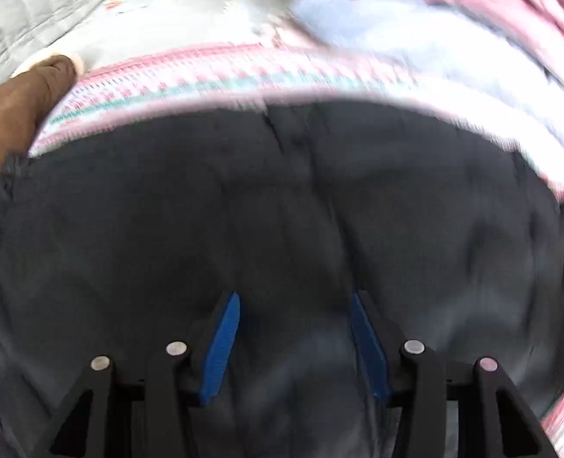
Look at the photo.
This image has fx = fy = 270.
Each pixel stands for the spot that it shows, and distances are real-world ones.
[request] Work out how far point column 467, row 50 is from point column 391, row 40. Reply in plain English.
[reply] About 12.5 cm apart.
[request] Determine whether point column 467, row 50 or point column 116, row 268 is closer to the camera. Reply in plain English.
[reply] The nearer one is point column 116, row 268.
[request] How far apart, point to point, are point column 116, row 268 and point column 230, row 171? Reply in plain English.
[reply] They're about 10.7 cm apart.
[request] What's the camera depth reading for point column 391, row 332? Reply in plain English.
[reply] 8.2 cm from the camera.
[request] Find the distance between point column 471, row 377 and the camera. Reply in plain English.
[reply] It's roughly 5.8 cm from the lens.
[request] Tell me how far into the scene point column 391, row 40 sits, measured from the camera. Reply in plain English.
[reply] Around 26.4 cm.
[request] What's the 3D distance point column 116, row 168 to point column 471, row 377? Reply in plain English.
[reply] 25.3 cm or so.
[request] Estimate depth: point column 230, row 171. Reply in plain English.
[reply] Looks like 19.0 cm.
